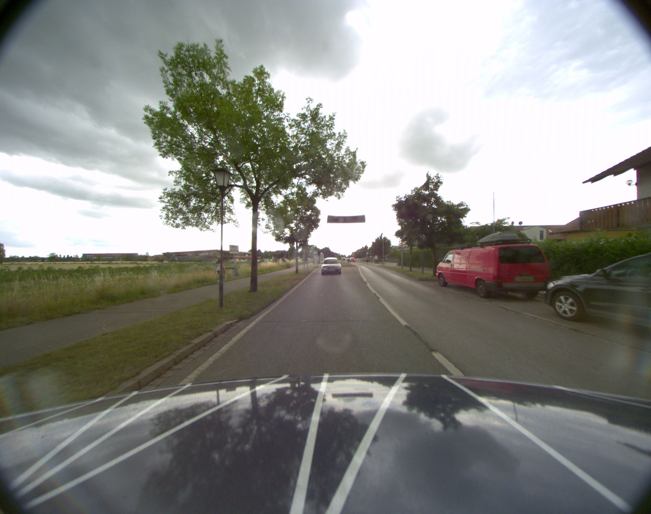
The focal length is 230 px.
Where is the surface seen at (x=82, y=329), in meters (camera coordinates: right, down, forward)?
(-6.10, 1.75, 5.70)

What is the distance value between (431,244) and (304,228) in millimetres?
11207

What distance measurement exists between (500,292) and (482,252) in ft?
5.32

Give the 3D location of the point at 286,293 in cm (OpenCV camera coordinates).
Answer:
(-187, 157, 1065)

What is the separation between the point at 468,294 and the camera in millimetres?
10183

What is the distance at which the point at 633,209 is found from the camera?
35.8 feet

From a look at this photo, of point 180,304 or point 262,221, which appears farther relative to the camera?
point 262,221

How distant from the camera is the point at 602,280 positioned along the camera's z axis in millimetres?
4544

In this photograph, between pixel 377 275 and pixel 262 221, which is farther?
pixel 377 275

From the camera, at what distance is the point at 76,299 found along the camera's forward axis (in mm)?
7721

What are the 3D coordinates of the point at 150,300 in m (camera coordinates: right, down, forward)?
(-7.32, 1.71, 9.52)

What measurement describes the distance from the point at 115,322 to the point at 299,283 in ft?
30.1

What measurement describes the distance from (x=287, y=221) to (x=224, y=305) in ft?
16.8

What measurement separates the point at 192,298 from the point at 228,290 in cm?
235

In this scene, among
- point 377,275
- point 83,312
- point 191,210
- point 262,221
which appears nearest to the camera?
point 83,312

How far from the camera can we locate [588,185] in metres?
12.8

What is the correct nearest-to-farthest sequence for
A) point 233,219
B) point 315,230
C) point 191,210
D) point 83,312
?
point 83,312 → point 191,210 → point 233,219 → point 315,230

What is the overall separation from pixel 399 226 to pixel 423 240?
658 cm

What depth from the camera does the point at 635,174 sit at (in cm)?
1190

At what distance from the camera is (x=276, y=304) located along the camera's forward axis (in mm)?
8324

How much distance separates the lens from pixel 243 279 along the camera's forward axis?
1812 centimetres

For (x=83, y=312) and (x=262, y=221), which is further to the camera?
(x=262, y=221)

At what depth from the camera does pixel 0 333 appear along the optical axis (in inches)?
209
